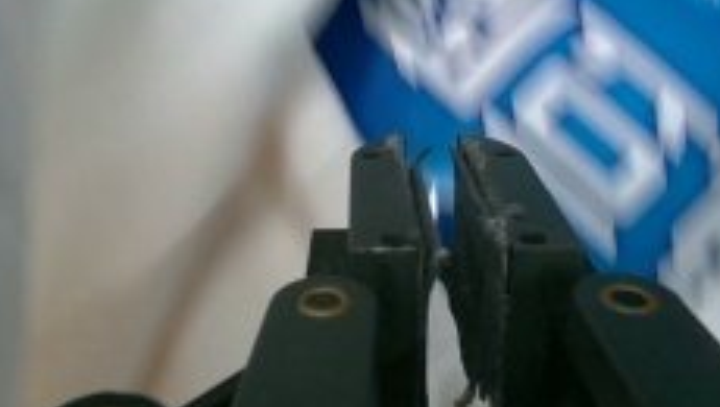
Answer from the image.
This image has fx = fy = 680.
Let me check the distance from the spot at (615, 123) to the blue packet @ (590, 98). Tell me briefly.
Looks like 0.008 meters.
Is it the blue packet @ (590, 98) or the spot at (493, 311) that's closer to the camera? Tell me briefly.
Looks like the spot at (493, 311).
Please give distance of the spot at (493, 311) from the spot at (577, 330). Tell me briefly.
Close to 0.014 meters.
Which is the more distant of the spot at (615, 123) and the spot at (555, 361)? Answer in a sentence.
I'd go with the spot at (615, 123).
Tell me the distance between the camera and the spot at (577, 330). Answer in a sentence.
It's about 0.070 meters away.
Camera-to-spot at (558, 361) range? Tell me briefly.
Close to 0.079 meters.
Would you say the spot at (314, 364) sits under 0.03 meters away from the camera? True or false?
False
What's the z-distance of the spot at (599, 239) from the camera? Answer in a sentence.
Its depth is about 0.146 meters.
